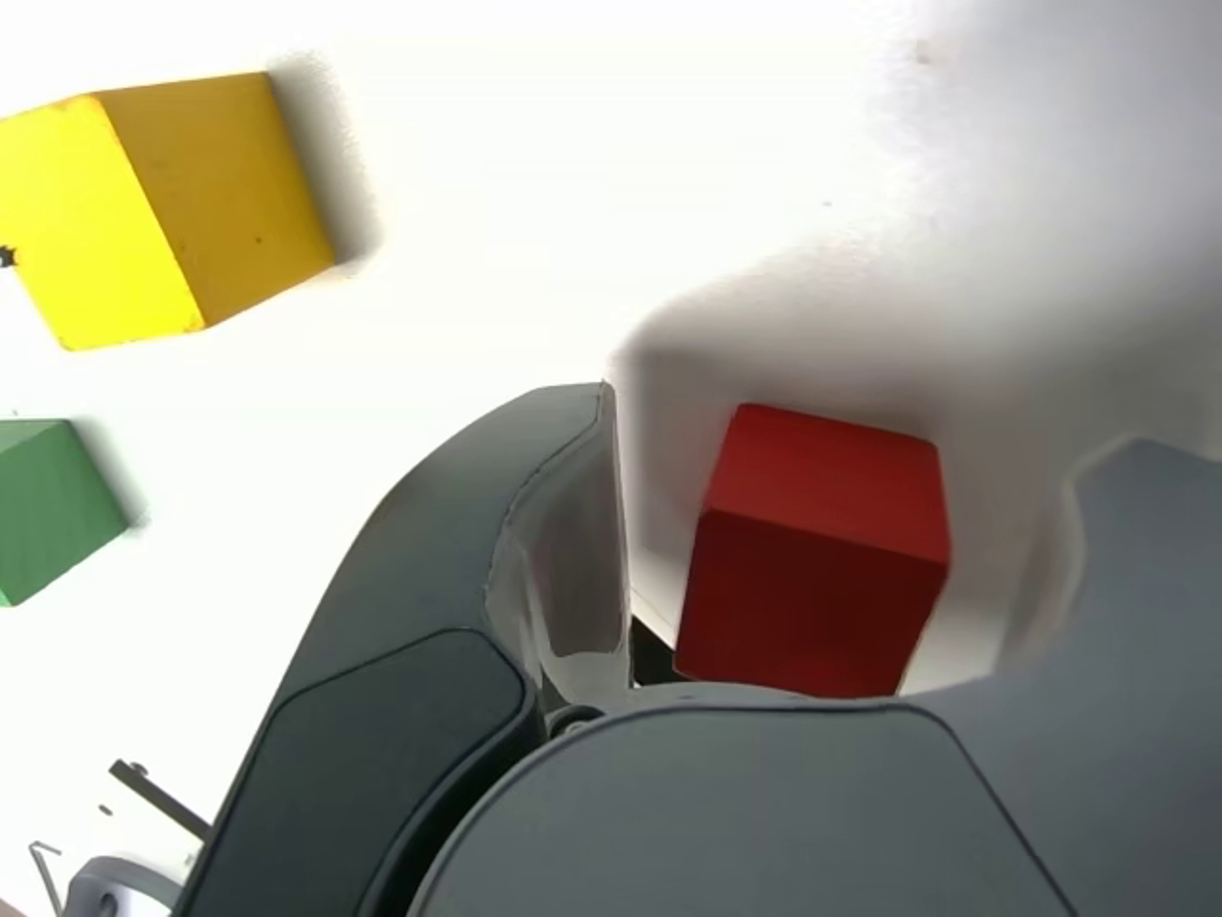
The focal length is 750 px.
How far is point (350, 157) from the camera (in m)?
0.15
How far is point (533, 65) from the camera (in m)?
0.13
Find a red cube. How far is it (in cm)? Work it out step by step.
Pixel: (812, 551)
Endpoints: (696, 536), (944, 580)
Span in pixels = sqrt((944 - 696)^2 + (580 - 536)^2) = 252 px
Actual span: about 3.9 cm
Distance from the camera = focal length * actual span / span in pixels = 750 * 3.9 / 252 = 11.6 cm
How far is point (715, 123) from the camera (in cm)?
12.9
